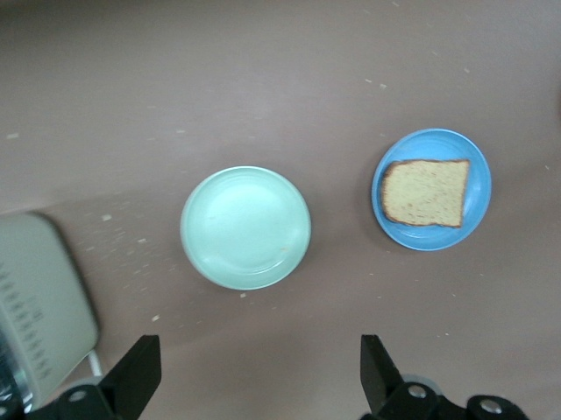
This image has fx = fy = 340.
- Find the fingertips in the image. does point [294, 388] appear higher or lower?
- lower
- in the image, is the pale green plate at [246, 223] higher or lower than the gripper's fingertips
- higher
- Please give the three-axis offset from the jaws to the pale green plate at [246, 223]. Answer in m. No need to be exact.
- 0.05 m left, then 0.01 m up, then 0.39 m forward
